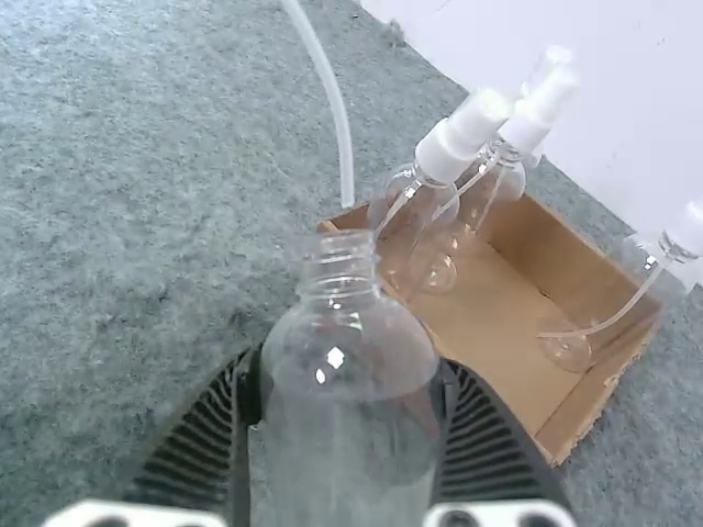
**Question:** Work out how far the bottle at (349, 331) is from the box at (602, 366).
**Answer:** ~25.3 centimetres

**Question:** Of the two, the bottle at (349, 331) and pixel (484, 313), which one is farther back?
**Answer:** pixel (484, 313)

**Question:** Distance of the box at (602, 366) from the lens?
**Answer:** ~30.9 centimetres

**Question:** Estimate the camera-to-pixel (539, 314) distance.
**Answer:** ~34.6 centimetres

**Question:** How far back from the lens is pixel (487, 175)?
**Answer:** ~26.7 centimetres

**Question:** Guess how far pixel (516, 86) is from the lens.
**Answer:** ~48.1 centimetres

